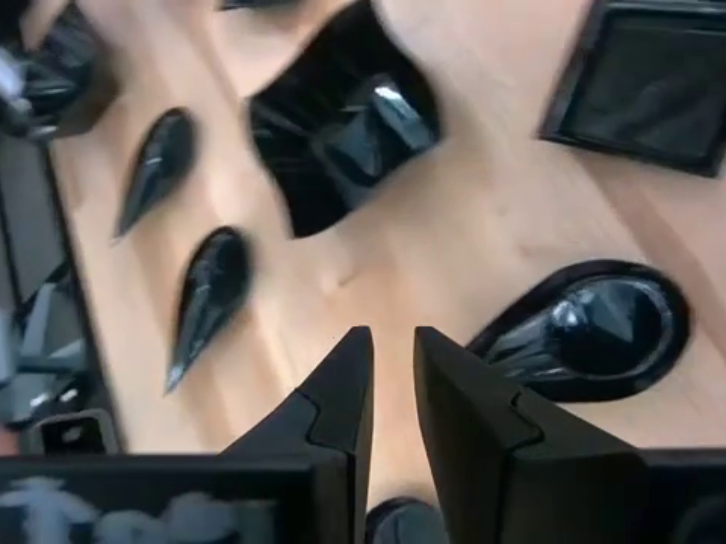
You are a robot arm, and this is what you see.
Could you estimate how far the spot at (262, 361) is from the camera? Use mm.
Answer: The spot at (262, 361) sits about 269 mm away.
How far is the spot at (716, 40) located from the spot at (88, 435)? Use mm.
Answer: ~374 mm
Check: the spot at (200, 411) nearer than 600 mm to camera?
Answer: Yes.
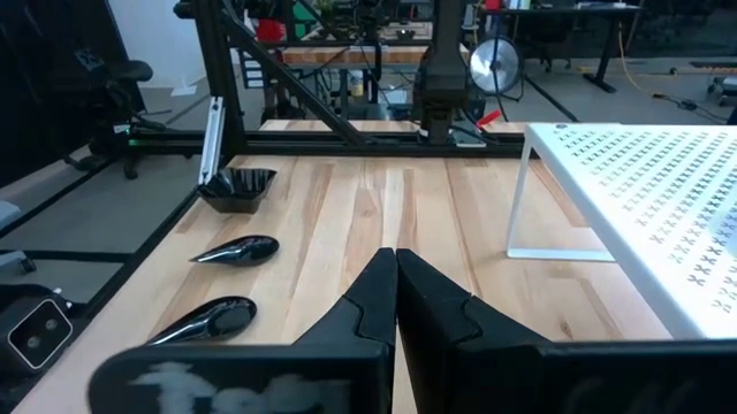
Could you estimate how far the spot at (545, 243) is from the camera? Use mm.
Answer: The spot at (545, 243) sits about 444 mm away.
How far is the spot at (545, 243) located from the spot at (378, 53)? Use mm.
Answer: ~1253 mm
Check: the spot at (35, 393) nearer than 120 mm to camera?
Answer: No.
